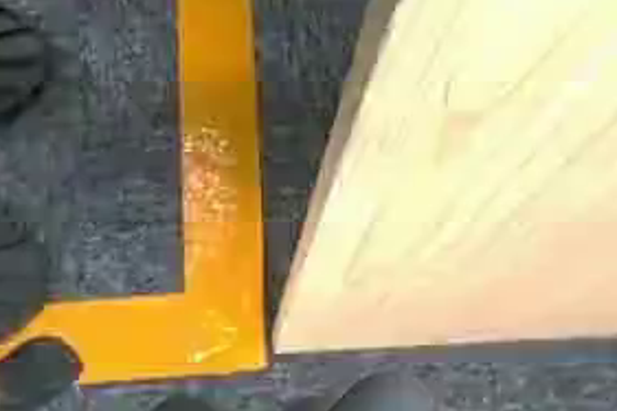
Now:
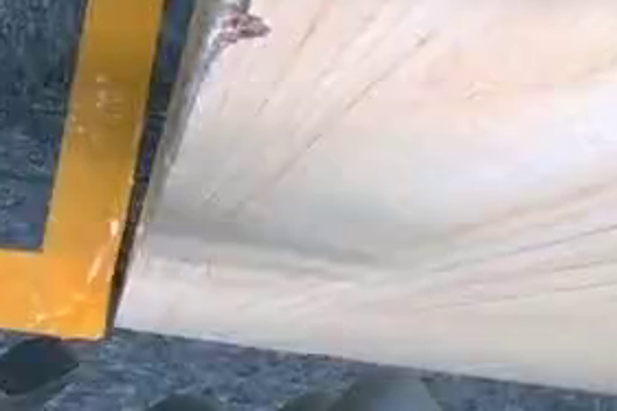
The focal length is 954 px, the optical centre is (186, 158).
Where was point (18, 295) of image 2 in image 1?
[171, 340]
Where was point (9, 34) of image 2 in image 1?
[109, 85]
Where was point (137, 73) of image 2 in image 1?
[240, 107]
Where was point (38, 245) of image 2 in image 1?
[180, 285]
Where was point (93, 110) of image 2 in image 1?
[205, 150]
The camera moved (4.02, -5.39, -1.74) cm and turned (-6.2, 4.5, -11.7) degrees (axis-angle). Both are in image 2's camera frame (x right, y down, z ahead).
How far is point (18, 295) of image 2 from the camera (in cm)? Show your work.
In image 1: (171, 340)
Lens distortion: small
Without the rotation = (171, 340) rotated by (6.2, -4.5, 11.7) degrees = (71, 222)
Parallax in y = 222 - 295 = -73 px
Pixels from centre = 222 - 158 = 64 px
Depth = (focal length × move down - pixels from centre × move ahead) / parallax = (954 × (-5.39) - 64 × (-1.74)) / (-73) = (-5142.06 - (-111.36)) / (-73) = -5030.7 / (-73) = 68.9 cm
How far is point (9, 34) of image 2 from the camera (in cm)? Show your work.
In image 1: (109, 85)
Lens distortion: small
Without the rotation = (109, 85) rotated by (6.2, -4.5, 11.7) degrees = (59, -43)
Parallax in y = -43 - 34 = -77 px
Pixels from centre = -43 - 158 = -201 px
Depth = (focal length × move down - pixels from centre × move ahead) / parallax = (954 × (-5.39) - (-201) × (-1.74)) / (-77) = (-5142.06 - 349.74) / (-77) = -5491.8 / (-77) = 71.3 cm
